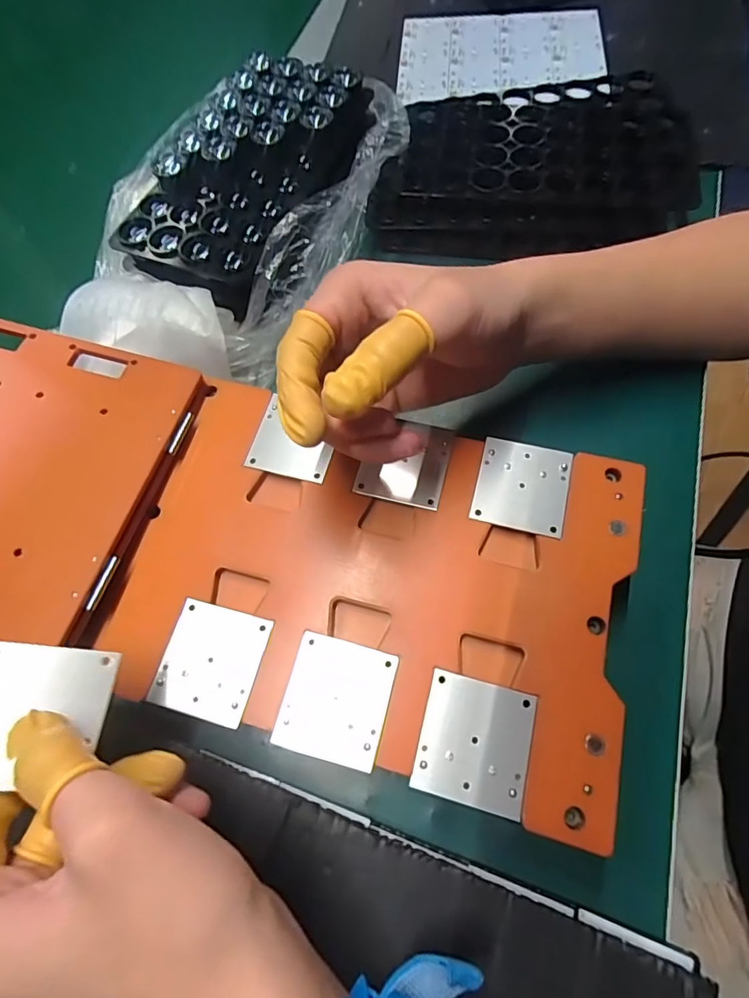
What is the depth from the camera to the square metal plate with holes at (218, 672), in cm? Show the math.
Opposite edges: (228, 609), (191, 717)
Real size across the line of sight ≈ 5.1 cm
Apparent size = √((228 − 191)² + (717 − 609)²) = 114 px
Focal length ≈ 500 px
Distance from the camera = focal length × real size / apparent size = 500 × 5.1 / 114 = 22.4 cm
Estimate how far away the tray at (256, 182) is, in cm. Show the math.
Opposite edges: (325, 63), (166, 281)
Real size across the line of sight ≈ 17.5 cm
Apparent size = √((325 − 166)² + (281 − 63)²) = 270 px
Distance from the camera = focal length × real size / apparent size = 500 × 17.5 / 270 = 32.4 cm
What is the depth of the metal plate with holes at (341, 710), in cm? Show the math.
Opposite edges: (353, 643), (319, 759)
Real size across the line of sight ≈ 5.2 cm
Apparent size = √((353 − 319)² + (759 − 643)²) = 121 px
Distance from the camera = focal length × real size / apparent size = 500 × 5.2 / 121 = 21.5 cm
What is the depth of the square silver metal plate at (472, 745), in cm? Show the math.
Opposite edges: (491, 683), (463, 806)
Real size across the line of sight ≈ 5.2 cm
Apparent size = √((491 − 463)² + (806 − 683)²) = 126 px
Distance from the camera = focal length × real size / apparent size = 500 × 5.2 / 126 = 20.6 cm
